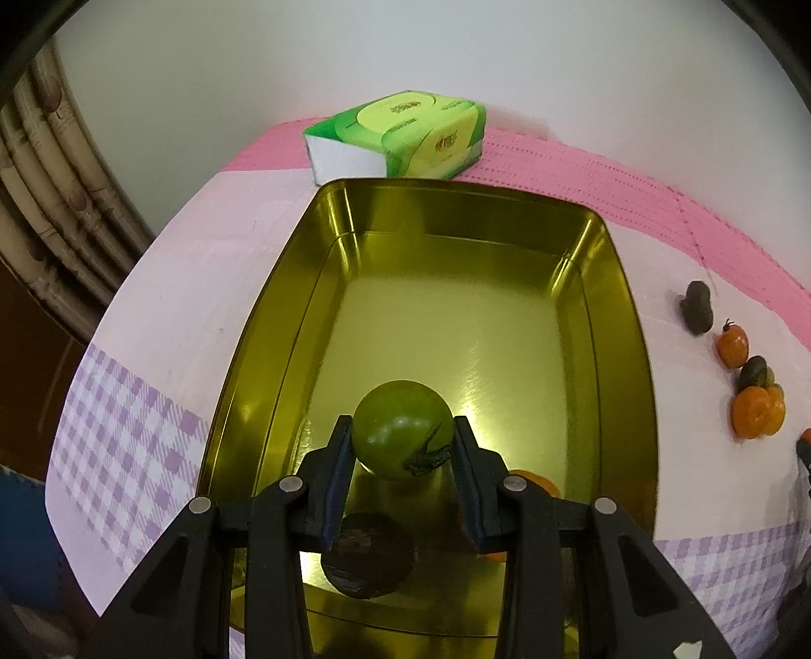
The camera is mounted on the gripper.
In the real world, how wide is the green tomato, in mm? A rough figure will do. Digits only.
35

Let me check the distance from the dark round fruit near (368, 558) to the green tissue pack near (401, 135). (in mm) A rough figure will do. Digits only.
239

Can you tell me which is farther away, the gold tin or the dark round fruit?
gold tin

Say which is nearer to the lens: the green tomato or the green tissue pack.
green tomato

Judging from the image, how far is the green tomato near (401, 429) from the gold tin near (456, 315), in mm? A rough figure will do. Digits only.
96

